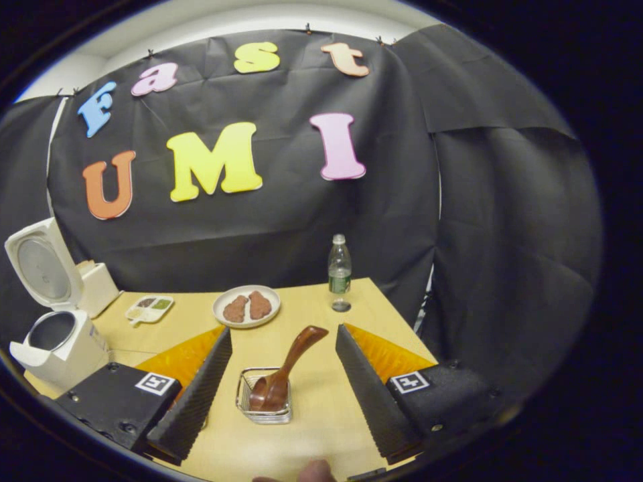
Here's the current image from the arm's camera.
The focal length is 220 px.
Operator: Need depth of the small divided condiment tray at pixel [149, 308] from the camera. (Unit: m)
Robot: It's roughly 0.489 m from the lens.
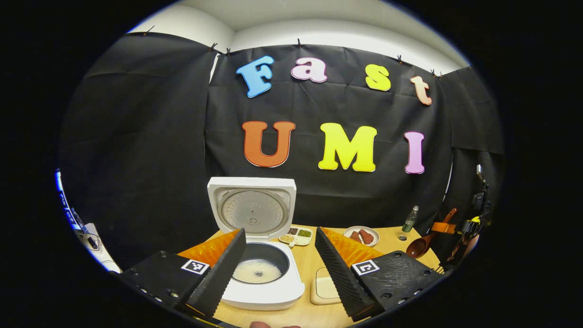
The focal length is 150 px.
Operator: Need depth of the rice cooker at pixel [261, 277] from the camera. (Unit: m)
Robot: It's roughly 0.330 m from the lens.
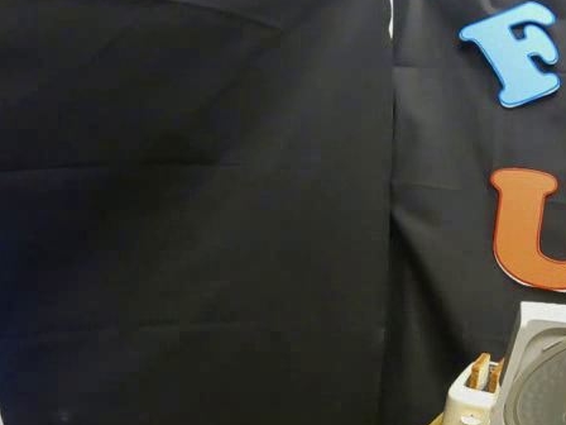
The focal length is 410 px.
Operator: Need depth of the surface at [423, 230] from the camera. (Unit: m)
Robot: It's roughly 0.932 m from the lens.
